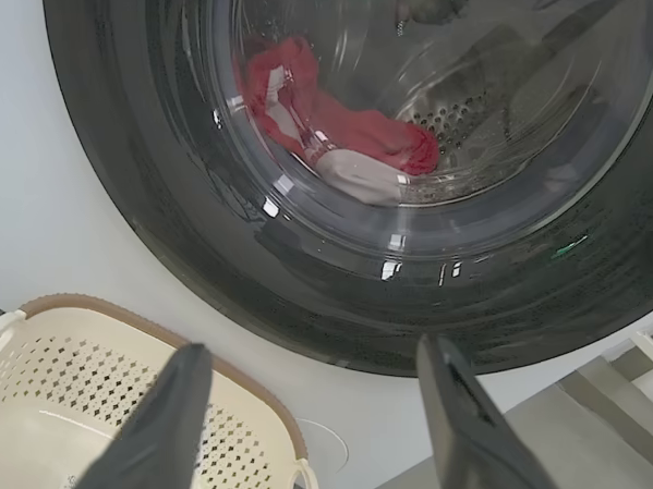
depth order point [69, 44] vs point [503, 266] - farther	Point [503, 266].
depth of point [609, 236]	37.1 cm.
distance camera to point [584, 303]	38.6 cm.
